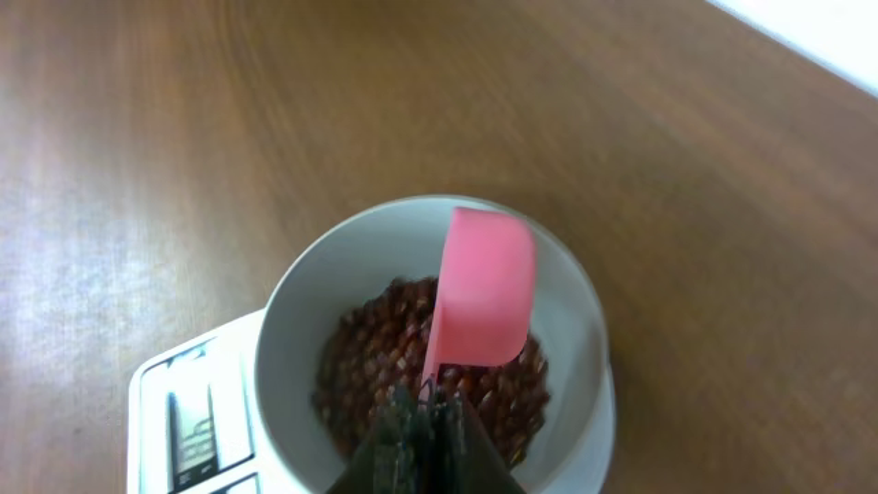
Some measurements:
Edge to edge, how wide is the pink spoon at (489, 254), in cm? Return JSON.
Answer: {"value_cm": 2.5}
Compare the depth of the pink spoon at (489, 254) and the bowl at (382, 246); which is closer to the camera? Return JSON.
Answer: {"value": "pink spoon"}
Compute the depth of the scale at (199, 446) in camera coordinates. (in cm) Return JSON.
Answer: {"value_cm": 20.2}
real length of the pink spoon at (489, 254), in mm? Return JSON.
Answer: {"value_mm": 42}
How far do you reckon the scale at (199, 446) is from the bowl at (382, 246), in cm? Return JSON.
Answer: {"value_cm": 12.5}
